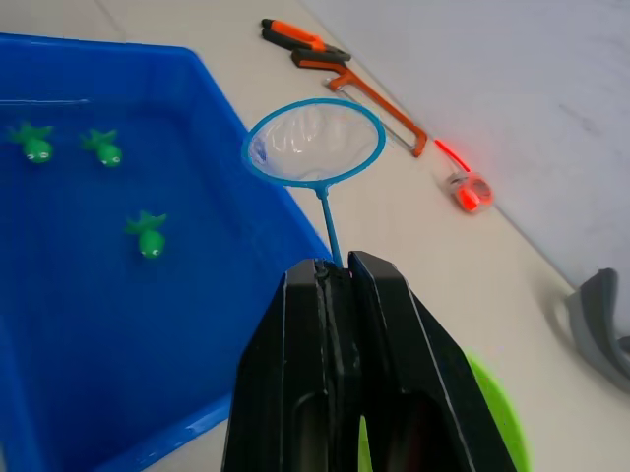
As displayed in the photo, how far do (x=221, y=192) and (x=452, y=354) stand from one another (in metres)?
0.30

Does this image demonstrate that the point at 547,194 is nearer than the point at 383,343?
No

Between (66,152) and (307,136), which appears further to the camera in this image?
(66,152)

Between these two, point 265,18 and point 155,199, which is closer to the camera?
point 155,199

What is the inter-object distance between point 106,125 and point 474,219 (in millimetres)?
478

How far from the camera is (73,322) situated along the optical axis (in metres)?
0.24

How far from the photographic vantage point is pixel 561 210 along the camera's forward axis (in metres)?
0.56

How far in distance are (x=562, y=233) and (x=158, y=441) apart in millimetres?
594

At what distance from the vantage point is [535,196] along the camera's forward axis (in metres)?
0.57

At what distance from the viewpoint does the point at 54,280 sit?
24.8 cm

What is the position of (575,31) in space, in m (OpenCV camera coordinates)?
(0.331, -0.256, 0.483)

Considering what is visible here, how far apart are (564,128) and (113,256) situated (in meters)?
0.57

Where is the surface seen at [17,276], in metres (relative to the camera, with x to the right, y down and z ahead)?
(-0.189, 0.028, 0.241)

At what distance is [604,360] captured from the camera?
430 millimetres

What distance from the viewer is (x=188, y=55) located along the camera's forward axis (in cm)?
34.4

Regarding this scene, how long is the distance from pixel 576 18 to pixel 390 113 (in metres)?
0.27

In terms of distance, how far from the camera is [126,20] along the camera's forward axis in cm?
47.1

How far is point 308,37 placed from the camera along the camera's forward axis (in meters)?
0.61

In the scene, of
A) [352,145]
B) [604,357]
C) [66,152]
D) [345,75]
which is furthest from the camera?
[345,75]

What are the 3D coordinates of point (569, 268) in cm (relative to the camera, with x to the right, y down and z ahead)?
(38.2, 5.4, 57.0)

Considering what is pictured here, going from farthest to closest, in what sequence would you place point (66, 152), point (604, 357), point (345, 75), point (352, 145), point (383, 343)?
point (345, 75) → point (604, 357) → point (66, 152) → point (352, 145) → point (383, 343)

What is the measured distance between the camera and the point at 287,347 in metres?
0.06

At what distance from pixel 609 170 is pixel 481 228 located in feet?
0.58
